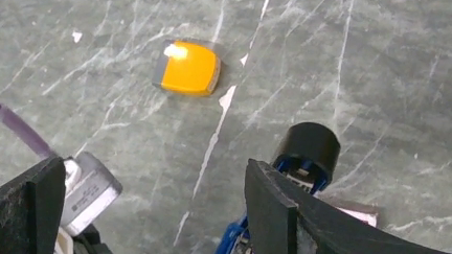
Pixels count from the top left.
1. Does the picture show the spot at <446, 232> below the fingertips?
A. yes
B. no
A
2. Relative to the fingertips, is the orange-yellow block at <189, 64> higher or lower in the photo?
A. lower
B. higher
B
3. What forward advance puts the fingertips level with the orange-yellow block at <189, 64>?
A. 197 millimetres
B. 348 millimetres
A
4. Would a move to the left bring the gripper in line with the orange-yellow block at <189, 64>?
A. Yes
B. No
B
